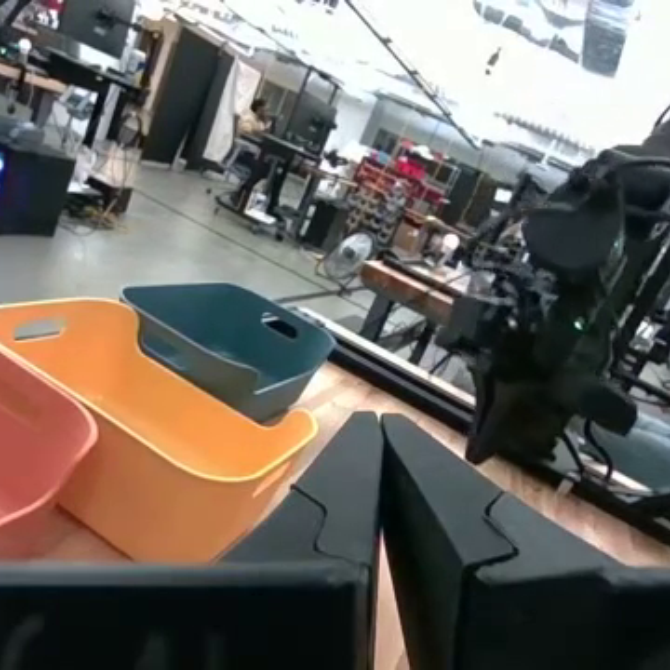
Q: Which direction, up or down in its own view, must the hand go to point right at the orange bin at pixel x=172, y=486?
A: down
Q: How far should the end effector advance along its axis to be level with the orange bin at pixel x=172, y=486? In m, please. Digits only.
A: 0.16
Q: Estimate how far the orange bin at pixel x=172, y=486 sits to the left or right of the gripper tips. In m, please.
A: left 0.09
